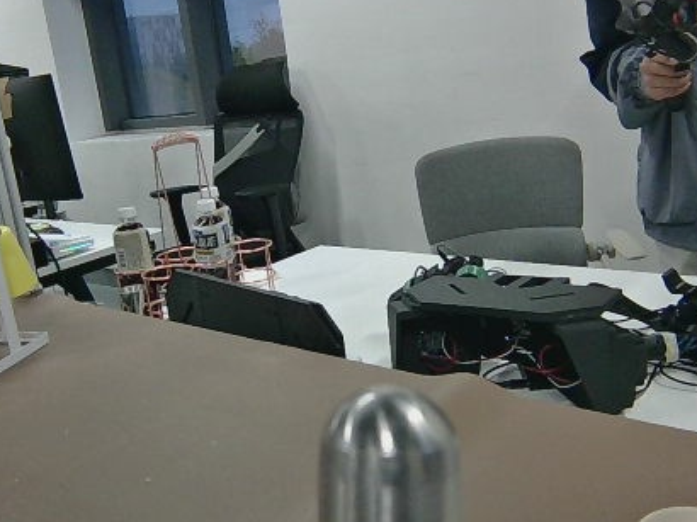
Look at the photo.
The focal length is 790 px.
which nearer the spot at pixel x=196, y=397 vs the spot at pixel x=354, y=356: the spot at pixel x=196, y=397
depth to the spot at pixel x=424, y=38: 108.0 in
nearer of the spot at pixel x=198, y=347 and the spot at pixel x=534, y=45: the spot at pixel x=198, y=347
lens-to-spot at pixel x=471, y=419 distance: 27.5 in
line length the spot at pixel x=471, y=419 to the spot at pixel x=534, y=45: 80.7 in
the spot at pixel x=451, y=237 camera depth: 84.2 in
